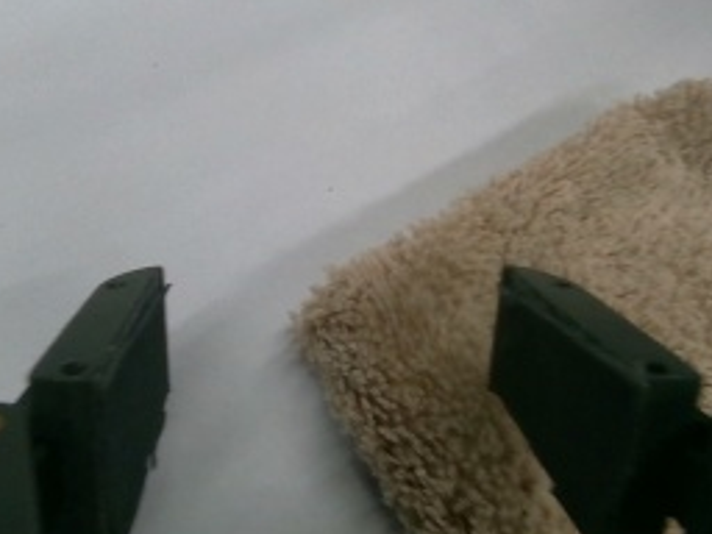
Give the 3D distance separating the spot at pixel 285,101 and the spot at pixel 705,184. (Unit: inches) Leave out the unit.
4.1

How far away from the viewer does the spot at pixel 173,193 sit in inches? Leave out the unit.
5.2

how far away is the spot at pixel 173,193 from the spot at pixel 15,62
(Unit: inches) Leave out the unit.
2.0

